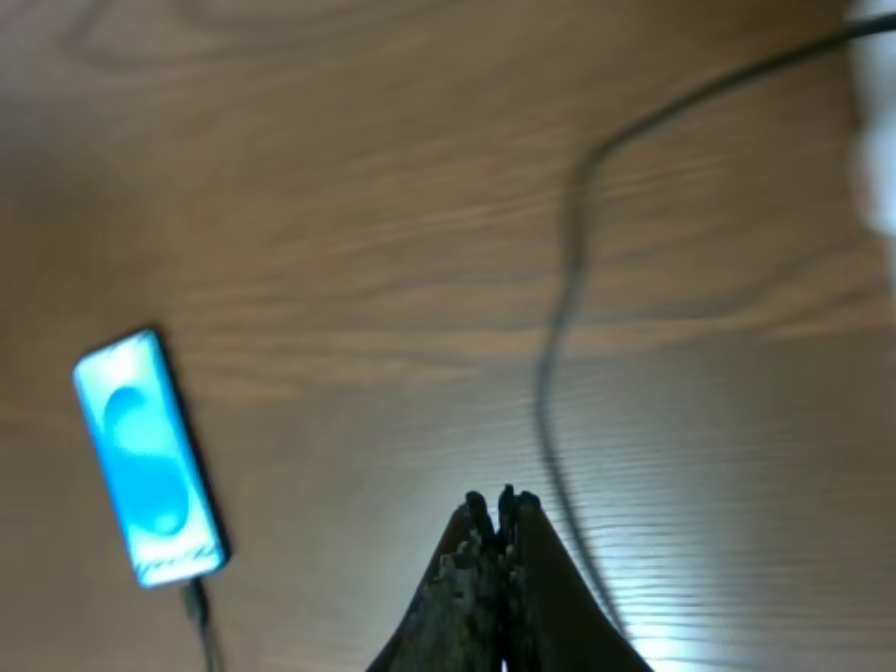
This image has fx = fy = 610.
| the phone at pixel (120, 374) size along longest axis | 6.1 in. |
